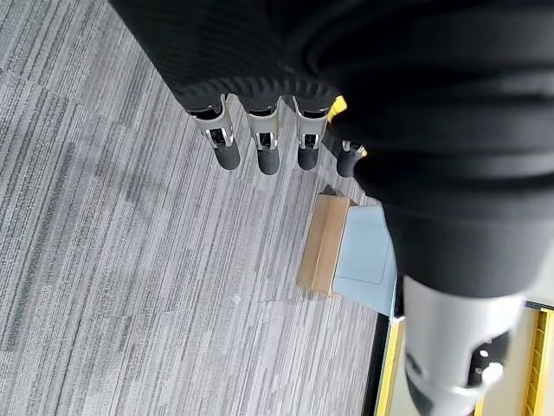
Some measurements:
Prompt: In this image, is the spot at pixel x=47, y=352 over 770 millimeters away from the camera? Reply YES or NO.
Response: NO

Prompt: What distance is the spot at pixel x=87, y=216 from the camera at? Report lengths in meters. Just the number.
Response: 0.500

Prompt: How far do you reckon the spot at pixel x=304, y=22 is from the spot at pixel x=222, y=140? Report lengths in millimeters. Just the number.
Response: 101

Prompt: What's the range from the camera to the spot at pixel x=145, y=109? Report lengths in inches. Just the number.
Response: 21.7

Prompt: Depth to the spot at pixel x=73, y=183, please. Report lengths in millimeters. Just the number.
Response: 479

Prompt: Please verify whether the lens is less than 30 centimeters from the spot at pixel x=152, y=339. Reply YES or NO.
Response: NO

